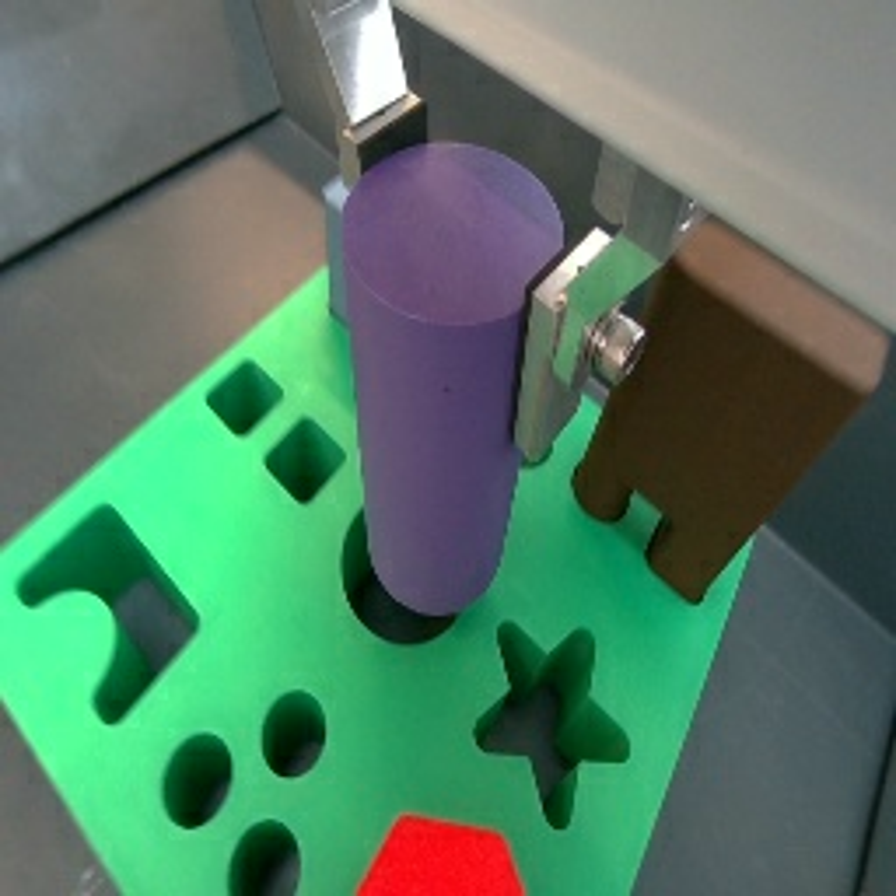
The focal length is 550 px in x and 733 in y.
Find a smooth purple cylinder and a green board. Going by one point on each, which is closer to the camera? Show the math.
Smooth purple cylinder: at (446, 243), depth ~ 12.8 cm
Green board: at (253, 719), depth ~ 18.7 cm
Compare the depths: 12.8 < 18.7
Answer: smooth purple cylinder
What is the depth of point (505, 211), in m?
0.13
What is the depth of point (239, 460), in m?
0.23
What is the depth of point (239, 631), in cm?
20.0
